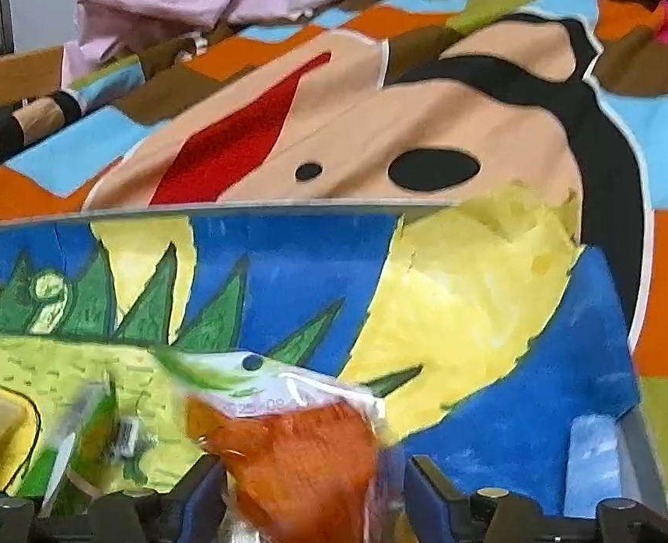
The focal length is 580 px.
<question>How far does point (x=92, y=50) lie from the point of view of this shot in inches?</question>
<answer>23.3 inches</answer>
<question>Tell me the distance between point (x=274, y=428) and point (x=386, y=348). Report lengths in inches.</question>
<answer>4.4 inches</answer>
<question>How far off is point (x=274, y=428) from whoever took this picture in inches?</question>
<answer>5.3 inches</answer>
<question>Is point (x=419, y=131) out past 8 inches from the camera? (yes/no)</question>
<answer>yes</answer>
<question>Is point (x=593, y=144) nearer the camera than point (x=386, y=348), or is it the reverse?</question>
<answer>point (x=386, y=348)</answer>
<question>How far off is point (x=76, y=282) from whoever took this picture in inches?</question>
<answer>10.7 inches</answer>
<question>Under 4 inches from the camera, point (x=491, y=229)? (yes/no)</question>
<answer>no</answer>
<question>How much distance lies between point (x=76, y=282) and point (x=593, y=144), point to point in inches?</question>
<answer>10.8 inches</answer>
